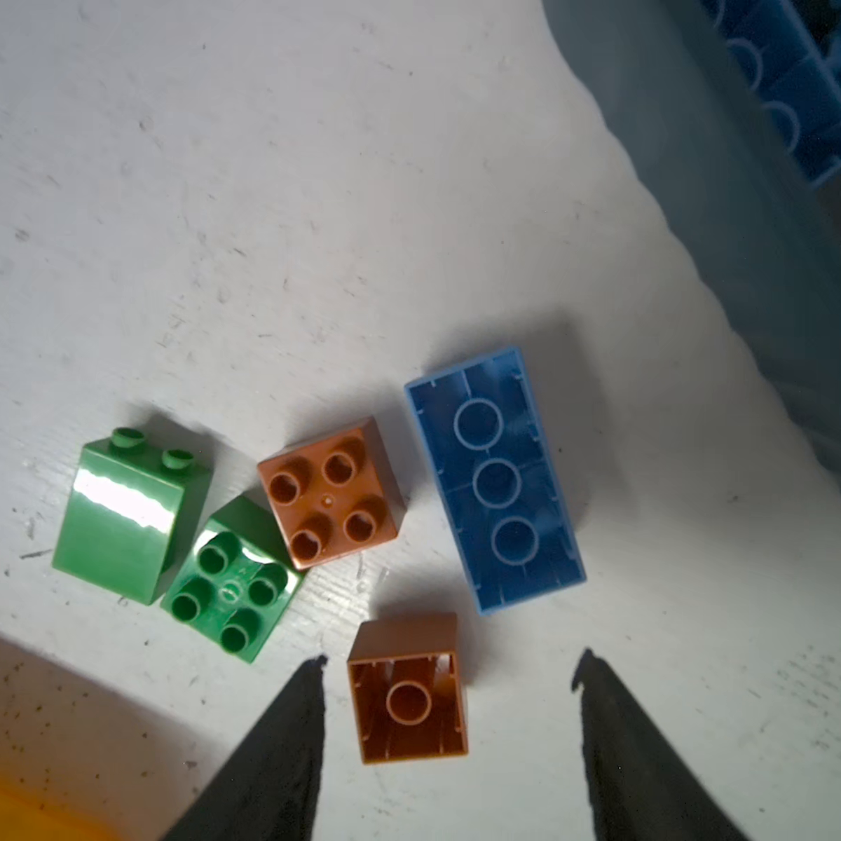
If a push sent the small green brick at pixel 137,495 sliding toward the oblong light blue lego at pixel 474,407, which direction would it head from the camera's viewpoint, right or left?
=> right
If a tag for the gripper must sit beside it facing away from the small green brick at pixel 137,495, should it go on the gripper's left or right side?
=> right
